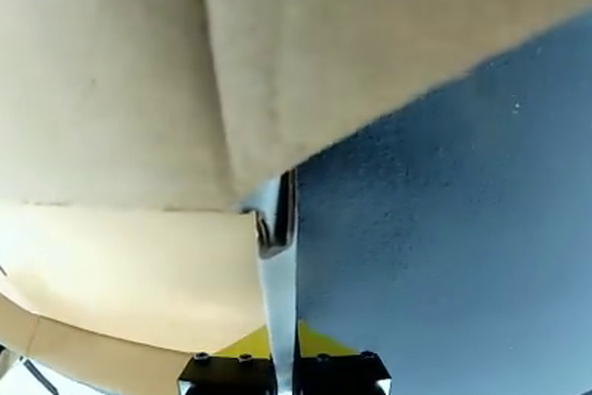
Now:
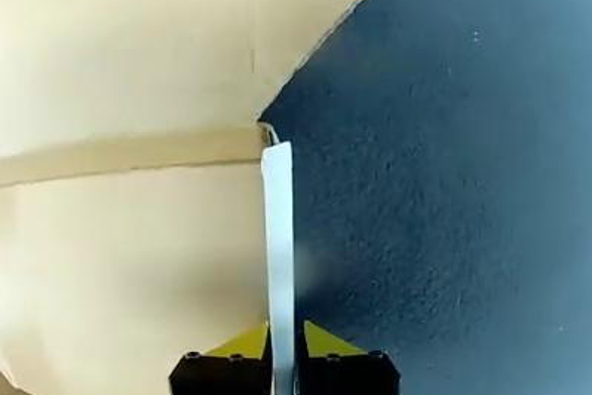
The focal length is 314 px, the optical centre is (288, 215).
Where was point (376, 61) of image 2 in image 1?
[397, 123]
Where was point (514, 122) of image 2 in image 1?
[520, 193]
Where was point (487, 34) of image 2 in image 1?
[529, 101]
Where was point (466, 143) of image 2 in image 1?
[464, 208]
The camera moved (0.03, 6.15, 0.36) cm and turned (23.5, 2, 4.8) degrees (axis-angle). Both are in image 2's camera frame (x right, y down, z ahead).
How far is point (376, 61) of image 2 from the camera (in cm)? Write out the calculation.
In image 1: (397, 123)
Lens distortion: too large to triangulate
Depth ~ 9.7 cm
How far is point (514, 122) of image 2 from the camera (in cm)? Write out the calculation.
In image 1: (520, 193)
Lens distortion: too large to triangulate
Depth ~ 9.6 cm
